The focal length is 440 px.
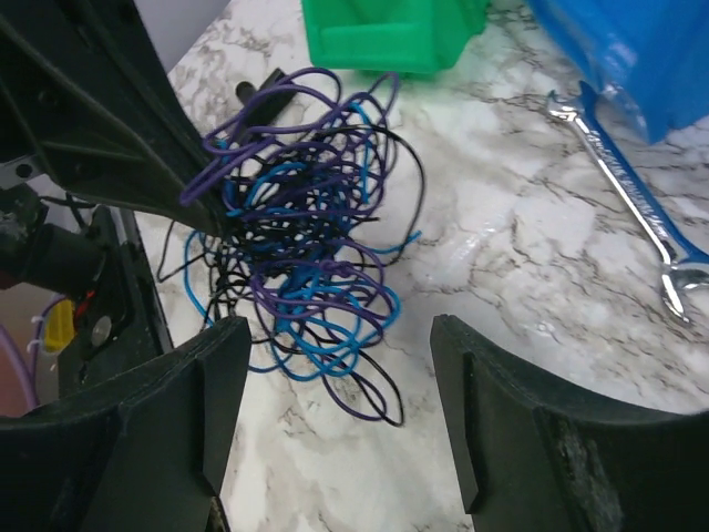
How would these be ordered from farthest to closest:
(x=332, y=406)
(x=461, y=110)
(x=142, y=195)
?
(x=461, y=110), (x=332, y=406), (x=142, y=195)

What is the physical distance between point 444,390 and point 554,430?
7.8 centimetres

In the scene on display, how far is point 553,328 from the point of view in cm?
20.6

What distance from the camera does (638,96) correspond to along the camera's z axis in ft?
0.561

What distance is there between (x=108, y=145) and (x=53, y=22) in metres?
0.040

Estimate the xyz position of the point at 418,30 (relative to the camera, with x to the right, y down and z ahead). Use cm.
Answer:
(3.8, -14.7, 26.7)

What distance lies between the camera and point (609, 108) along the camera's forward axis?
232 mm

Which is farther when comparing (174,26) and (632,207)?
(174,26)

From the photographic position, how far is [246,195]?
15.6cm

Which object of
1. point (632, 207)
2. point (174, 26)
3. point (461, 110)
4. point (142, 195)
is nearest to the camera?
point (142, 195)

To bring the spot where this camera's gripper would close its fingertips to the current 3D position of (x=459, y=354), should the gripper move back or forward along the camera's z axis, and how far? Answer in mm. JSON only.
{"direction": "back", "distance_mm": 34}

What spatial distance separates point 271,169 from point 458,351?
8.6 cm

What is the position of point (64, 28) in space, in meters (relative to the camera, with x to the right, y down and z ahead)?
(-0.097, -0.079, 0.142)

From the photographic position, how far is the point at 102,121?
0.154m

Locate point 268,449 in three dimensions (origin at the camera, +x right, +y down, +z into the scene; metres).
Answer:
(-0.055, 0.112, 0.267)

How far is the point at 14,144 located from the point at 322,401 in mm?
193

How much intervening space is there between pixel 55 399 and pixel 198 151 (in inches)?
15.29

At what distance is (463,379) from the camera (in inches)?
4.34

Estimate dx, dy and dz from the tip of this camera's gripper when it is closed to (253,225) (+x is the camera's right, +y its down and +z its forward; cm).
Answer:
(-3.2, -3.5, 0.8)

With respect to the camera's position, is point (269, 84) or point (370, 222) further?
point (269, 84)

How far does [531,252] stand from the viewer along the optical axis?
226 mm

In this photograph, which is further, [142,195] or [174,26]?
[174,26]

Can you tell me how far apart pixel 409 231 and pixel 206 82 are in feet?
1.208

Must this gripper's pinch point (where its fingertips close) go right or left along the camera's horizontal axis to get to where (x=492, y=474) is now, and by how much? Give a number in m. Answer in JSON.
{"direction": "right", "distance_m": 0.034}

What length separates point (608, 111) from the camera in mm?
231

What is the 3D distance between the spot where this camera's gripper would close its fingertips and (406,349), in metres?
0.103

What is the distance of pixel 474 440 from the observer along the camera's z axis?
10.1cm
